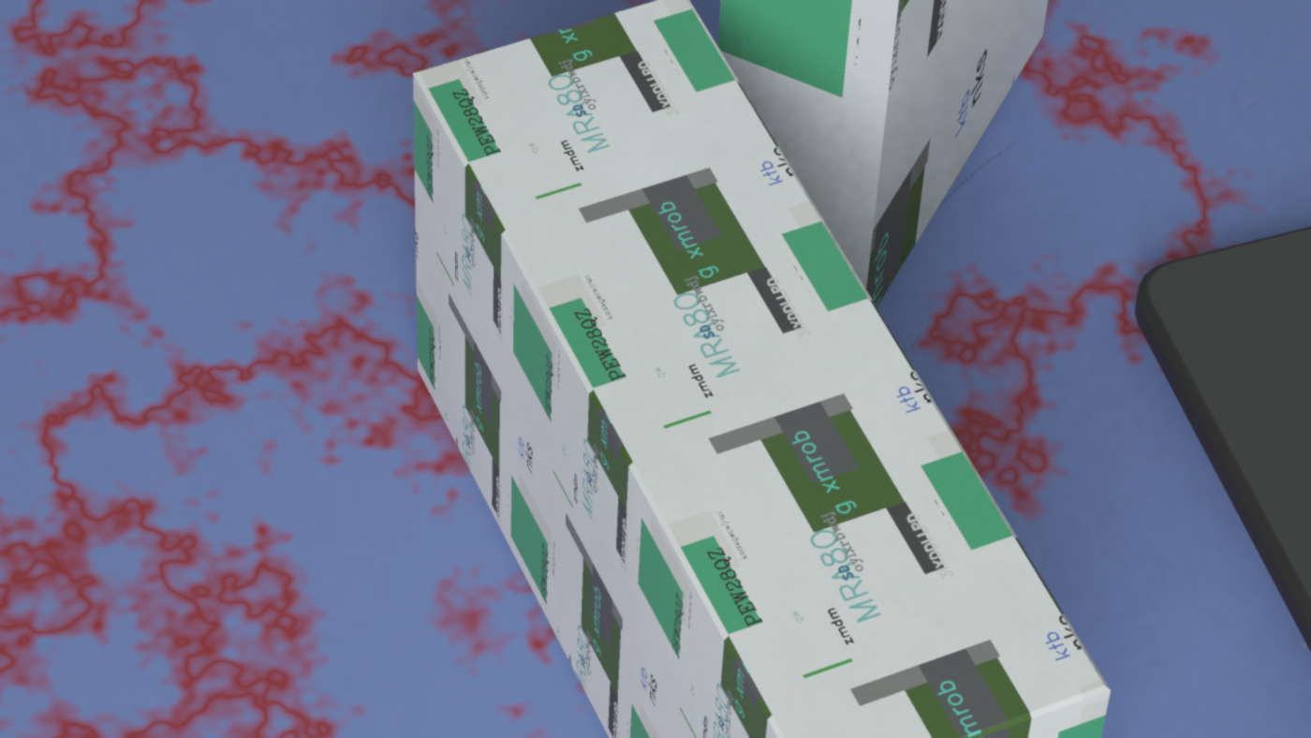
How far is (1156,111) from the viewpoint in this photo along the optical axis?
88.7 cm

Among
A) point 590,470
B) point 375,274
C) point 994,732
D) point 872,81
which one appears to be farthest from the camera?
point 375,274

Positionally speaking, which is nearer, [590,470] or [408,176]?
[590,470]

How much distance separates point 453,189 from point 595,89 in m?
0.031

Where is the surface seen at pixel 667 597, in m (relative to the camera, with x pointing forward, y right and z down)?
(0.719, 0.002, 0.038)

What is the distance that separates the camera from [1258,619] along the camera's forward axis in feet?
2.648

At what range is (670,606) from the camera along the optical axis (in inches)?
28.29

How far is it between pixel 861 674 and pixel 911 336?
0.549 ft

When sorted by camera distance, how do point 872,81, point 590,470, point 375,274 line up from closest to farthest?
point 590,470
point 872,81
point 375,274

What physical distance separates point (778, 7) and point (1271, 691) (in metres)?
0.157

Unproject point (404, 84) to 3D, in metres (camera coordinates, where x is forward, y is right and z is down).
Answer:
(0.885, -0.052, -0.059)

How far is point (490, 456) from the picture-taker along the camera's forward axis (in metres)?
0.804

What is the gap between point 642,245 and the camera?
74.6 cm

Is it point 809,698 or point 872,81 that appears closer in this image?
point 809,698

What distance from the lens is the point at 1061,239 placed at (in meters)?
0.865

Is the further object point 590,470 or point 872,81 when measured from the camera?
point 872,81

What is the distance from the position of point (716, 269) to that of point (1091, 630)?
115 mm

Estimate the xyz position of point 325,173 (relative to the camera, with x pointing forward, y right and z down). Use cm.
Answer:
(86.9, -6.7, -4.0)

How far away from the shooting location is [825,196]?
0.822 m

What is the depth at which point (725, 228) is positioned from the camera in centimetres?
74.9

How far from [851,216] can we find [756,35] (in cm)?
4.5

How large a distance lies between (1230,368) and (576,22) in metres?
0.161

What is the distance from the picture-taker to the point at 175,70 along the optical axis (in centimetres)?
88.5
